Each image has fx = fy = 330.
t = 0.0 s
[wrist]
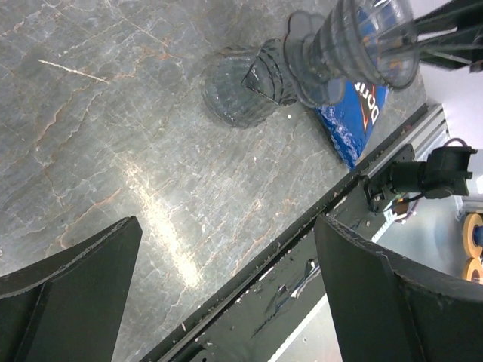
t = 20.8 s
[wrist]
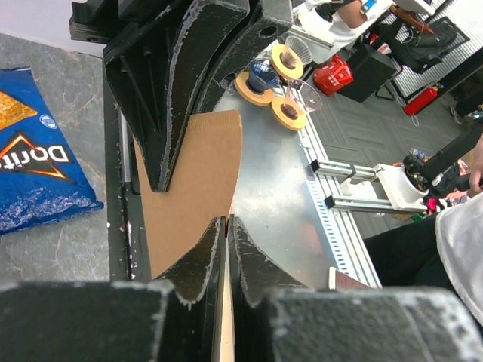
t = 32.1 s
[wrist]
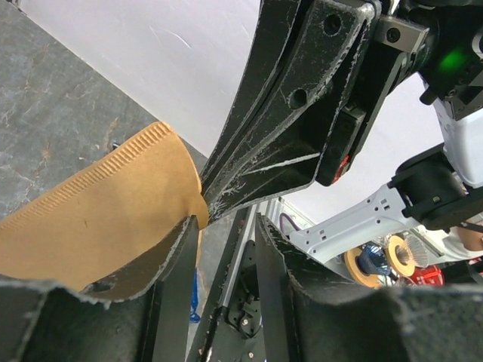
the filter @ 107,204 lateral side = left
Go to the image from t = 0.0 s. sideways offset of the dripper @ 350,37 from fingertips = right by 9 cm
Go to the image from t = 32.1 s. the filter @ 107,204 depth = 17 cm
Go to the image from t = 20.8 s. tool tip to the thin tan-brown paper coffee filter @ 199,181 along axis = 3 cm
